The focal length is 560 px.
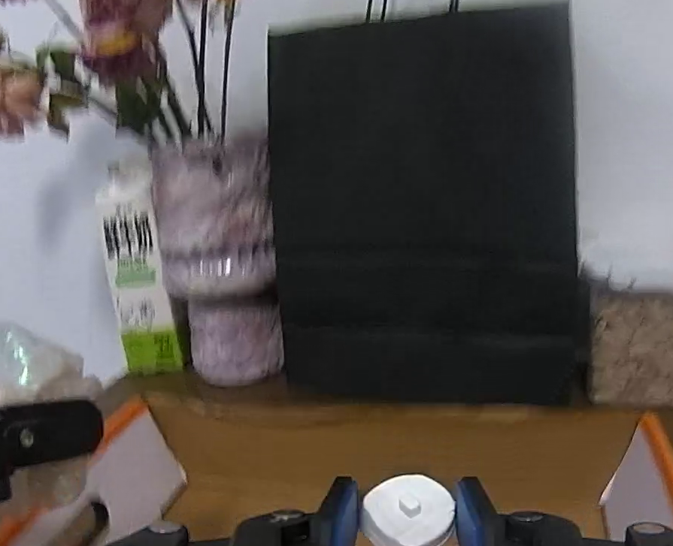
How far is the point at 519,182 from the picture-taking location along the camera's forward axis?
397 millimetres

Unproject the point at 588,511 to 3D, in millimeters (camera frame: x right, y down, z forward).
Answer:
(154, 145, 297)

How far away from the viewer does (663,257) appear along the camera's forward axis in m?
0.407

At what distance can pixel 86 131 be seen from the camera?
2.267 feet

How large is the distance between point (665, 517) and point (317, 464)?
21.6 cm

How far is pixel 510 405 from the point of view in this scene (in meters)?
0.441

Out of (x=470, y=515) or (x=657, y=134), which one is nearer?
(x=470, y=515)

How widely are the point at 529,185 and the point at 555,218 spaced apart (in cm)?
3.1

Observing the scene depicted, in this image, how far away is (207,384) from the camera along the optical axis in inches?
22.02

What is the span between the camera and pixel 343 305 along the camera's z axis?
48.1 cm

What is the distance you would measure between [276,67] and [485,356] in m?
0.301

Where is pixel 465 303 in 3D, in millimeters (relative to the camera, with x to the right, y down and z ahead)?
(103, 23, 441)

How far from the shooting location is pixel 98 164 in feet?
2.282

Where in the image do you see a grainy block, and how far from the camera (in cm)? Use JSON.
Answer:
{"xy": [645, 342], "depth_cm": 39.4}

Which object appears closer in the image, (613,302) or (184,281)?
(613,302)

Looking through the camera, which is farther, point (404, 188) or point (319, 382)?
point (319, 382)

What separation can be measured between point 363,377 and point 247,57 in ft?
1.186

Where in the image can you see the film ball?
[6, 364]

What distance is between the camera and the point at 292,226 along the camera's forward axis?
48.2 centimetres
